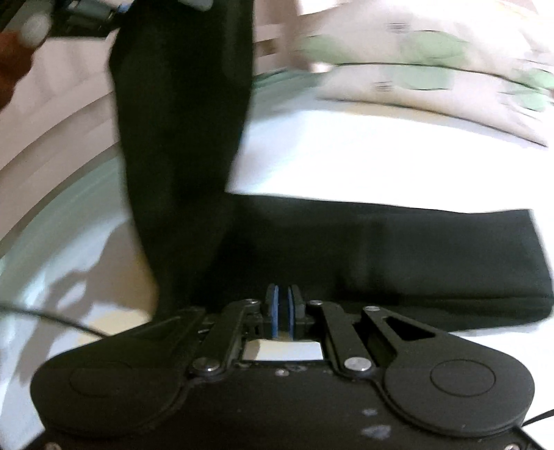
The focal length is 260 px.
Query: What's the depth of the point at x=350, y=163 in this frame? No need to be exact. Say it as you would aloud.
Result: Thirty-six centimetres.
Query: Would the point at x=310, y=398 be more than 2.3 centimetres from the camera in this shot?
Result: Yes.
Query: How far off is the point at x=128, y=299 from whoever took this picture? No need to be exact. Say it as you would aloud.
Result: Twenty-four centimetres.
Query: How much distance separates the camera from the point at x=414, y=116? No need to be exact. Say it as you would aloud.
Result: Forty-five centimetres.
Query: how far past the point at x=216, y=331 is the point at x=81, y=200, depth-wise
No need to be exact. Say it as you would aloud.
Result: Forty-two centimetres.
